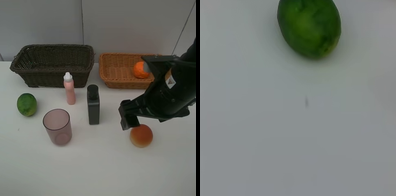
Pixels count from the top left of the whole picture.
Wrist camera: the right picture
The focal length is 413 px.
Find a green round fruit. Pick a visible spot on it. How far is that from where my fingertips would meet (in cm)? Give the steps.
Where the fingertips would meet: pixel (288, 159), depth ≈ 12.4 cm
Green round fruit: pixel (308, 22), depth ≈ 42.1 cm
Ahead = object depth − fingertip depth = 42.1 − 12.4 = 29.7 cm
Right of the fingertips ≈ 2.8 cm
Down from the fingertips ≈ -6.8 cm
Total distance = √(ahead² + right² + down²) = √(29.7² + 2.8² + (-6.8)²) = 30.6 cm
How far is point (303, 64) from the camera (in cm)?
45.0
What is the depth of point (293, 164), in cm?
38.1
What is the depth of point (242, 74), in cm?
44.1
